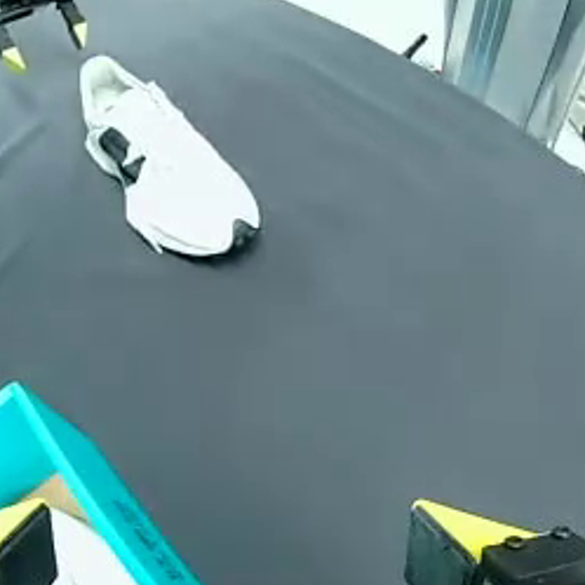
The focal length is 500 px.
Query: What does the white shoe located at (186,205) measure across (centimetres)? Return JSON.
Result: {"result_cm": 9.4}
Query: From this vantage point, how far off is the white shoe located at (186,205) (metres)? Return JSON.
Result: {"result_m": 0.455}
